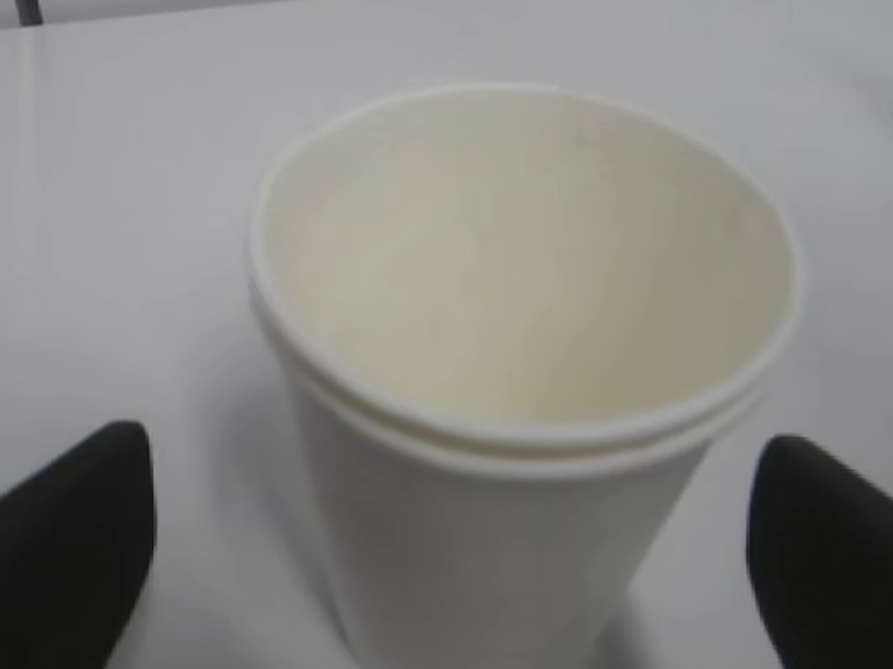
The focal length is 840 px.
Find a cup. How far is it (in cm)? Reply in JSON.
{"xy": [523, 290], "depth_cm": 15.6}
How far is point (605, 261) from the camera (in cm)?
14.4
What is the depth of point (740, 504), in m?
0.176
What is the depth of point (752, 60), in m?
0.350
